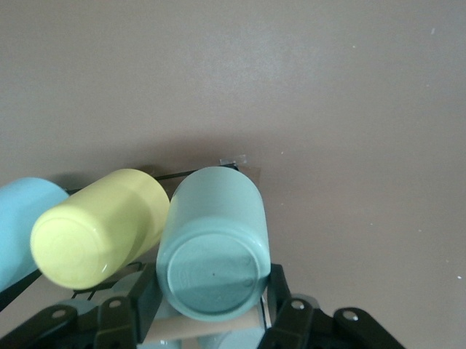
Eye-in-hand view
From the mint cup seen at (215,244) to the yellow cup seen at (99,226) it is 3.0 inches.
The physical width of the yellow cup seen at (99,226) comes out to 2.3 inches.
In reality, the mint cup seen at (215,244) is 2.2 inches wide.
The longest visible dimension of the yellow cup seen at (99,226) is 3.9 inches.
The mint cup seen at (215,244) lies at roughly 5.2 inches from the camera.
